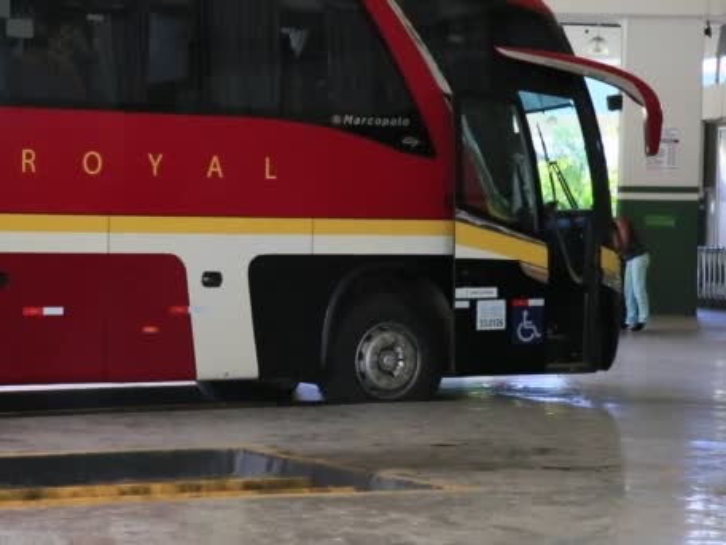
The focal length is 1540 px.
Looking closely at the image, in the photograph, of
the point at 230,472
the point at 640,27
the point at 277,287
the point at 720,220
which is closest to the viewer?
the point at 230,472

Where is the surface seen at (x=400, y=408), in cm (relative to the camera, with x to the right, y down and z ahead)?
(29, 104, 1173)

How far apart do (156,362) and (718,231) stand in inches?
817

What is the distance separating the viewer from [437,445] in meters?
9.83

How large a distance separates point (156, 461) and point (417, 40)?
428 cm

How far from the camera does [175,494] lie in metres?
8.12

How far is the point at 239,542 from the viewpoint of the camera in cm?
658

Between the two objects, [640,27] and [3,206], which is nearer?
[3,206]

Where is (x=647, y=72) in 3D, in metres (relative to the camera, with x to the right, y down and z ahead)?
(4.28, -3.01, 23.16)

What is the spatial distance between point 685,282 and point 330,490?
16031mm

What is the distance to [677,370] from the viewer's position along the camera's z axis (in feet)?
51.0

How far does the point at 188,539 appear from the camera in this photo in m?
6.67

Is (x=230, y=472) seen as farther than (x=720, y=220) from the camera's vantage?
No

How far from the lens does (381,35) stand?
11.8 metres

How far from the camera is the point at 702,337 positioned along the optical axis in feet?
66.5

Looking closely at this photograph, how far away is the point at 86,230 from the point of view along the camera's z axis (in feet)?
35.7

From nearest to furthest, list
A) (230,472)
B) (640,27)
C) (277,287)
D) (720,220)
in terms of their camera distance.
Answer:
(230,472) < (277,287) < (640,27) < (720,220)

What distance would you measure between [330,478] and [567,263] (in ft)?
13.7

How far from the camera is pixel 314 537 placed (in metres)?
6.67

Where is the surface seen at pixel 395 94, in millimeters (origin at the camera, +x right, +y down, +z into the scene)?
(249, -1354, 11740)

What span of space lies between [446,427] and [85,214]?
295 cm

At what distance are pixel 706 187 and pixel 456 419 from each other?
20000mm

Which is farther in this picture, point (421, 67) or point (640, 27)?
point (640, 27)
